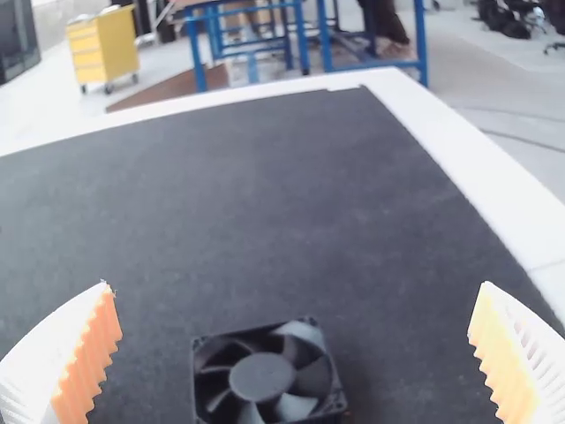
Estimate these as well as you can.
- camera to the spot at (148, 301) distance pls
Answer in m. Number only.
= 0.431
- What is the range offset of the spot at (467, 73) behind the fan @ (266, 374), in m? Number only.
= 3.519
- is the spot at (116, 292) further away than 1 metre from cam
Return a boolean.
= False
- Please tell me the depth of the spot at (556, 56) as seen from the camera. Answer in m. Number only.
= 4.430
